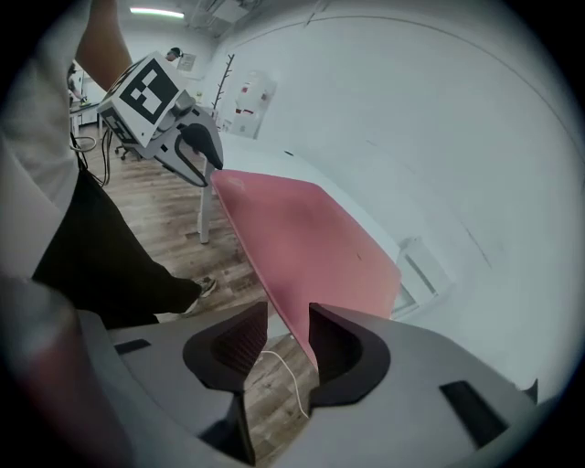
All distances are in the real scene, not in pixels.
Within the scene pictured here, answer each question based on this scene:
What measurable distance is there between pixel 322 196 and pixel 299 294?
36.4cm

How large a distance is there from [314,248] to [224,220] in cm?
125.0

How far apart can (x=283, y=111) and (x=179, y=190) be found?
52.25 inches

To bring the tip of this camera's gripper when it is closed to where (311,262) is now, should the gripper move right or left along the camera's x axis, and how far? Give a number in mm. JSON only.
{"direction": "right", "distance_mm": 38}

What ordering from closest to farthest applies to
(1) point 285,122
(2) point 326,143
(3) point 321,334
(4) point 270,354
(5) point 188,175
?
(3) point 321,334 < (5) point 188,175 < (4) point 270,354 < (2) point 326,143 < (1) point 285,122

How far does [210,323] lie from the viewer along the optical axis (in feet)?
0.220

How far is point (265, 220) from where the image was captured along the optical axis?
0.240 m

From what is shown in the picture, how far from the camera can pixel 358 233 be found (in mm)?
380

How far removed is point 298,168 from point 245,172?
35.3cm

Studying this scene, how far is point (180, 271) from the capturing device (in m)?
0.765

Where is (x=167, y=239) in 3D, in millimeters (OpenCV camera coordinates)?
(-949, 44, 849)

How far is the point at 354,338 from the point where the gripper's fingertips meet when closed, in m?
0.064

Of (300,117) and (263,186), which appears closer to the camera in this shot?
(263,186)

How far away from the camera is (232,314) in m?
0.081

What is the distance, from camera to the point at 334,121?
73.9 cm

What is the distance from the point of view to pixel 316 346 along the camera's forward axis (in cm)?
9.0

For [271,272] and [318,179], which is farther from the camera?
[318,179]

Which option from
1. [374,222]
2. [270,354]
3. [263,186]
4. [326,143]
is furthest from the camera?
[326,143]

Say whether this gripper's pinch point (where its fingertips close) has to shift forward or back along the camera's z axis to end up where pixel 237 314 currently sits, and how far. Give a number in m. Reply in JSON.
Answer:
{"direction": "back", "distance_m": 0.025}

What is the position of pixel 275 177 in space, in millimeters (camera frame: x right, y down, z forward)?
(-47, -164, 382)

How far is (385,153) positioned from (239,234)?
845mm

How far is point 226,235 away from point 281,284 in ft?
3.725

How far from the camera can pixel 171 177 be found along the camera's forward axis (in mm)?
1288

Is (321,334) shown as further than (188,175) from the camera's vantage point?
No

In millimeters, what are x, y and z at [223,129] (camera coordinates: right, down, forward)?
(-717, -1102, 1159)

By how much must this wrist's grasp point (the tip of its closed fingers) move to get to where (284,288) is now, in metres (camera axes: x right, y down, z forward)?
(-0.002, 0.016, 0.063)

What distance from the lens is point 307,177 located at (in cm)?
56.3
